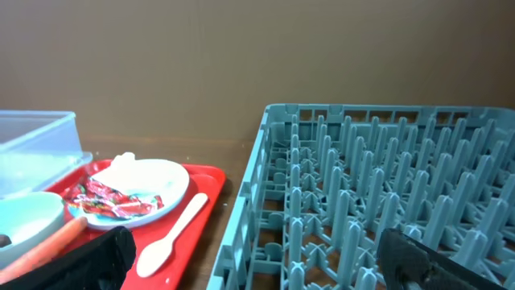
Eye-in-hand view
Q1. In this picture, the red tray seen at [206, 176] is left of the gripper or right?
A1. Aligning the TCP with the red tray seen at [206, 176] requires a shift to the left.

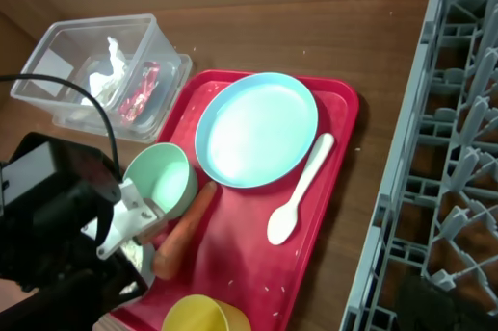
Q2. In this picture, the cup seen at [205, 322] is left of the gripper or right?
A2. Aligning the TCP with the cup seen at [205, 322] requires a shift to the left.

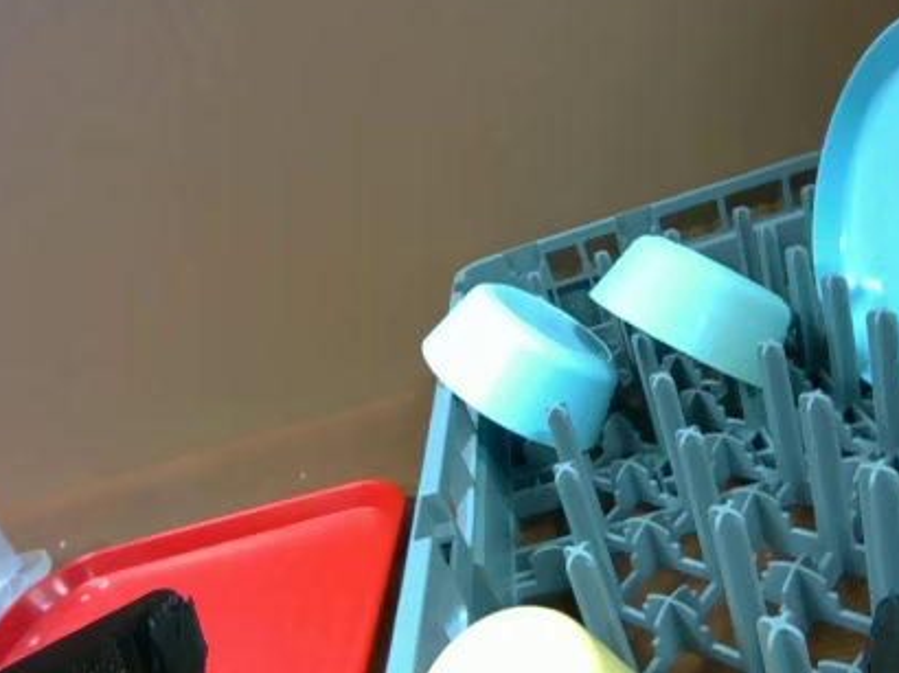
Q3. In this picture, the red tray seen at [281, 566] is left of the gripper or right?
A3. Aligning the TCP with the red tray seen at [281, 566] requires a shift to the left.

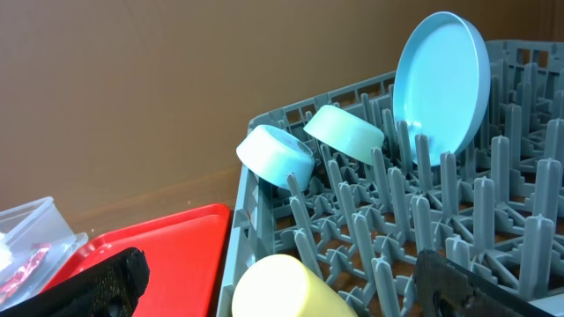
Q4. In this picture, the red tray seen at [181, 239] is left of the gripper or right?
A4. Aligning the TCP with the red tray seen at [181, 239] requires a shift to the left.

